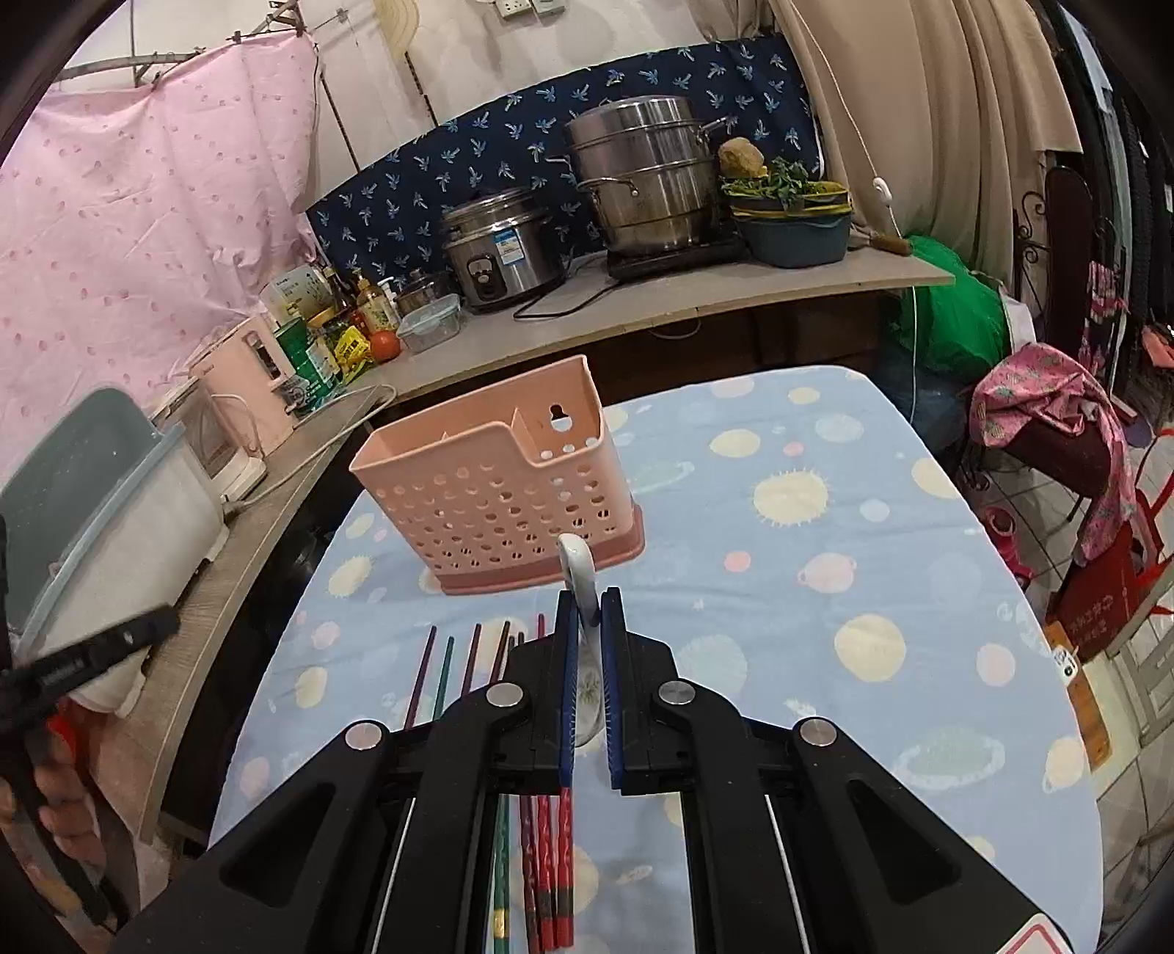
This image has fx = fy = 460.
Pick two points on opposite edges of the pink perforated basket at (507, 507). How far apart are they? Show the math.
Actual size ≈ 15.9 cm
Edge pixels: (461, 394), (530, 585)
Apparent size = √((530 - 461)² + (585 - 394)²) = 203 px
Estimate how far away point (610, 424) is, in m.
0.505
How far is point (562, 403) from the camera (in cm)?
32.9
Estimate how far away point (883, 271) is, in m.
0.596
